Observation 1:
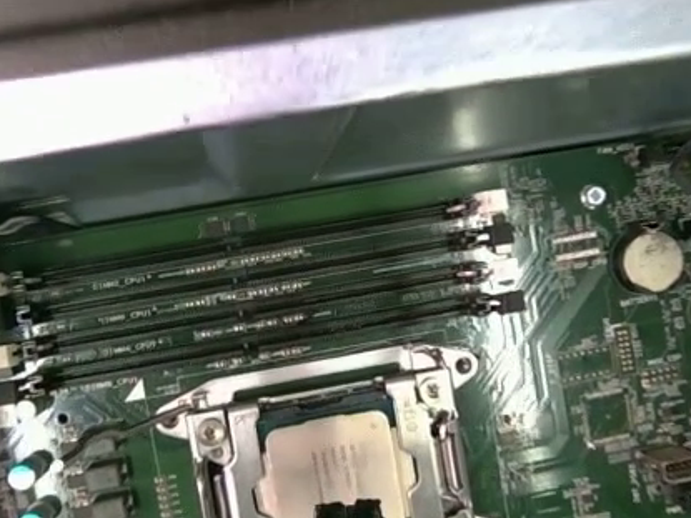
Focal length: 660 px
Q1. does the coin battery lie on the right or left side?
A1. right

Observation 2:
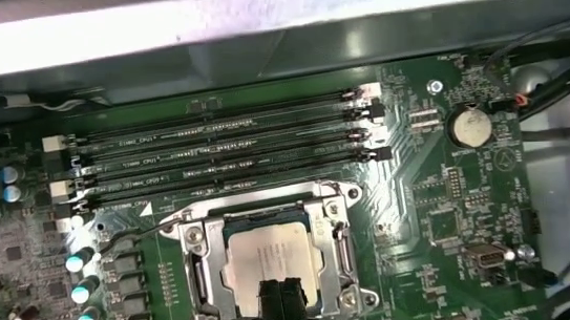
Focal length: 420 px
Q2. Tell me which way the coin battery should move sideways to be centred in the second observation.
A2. left

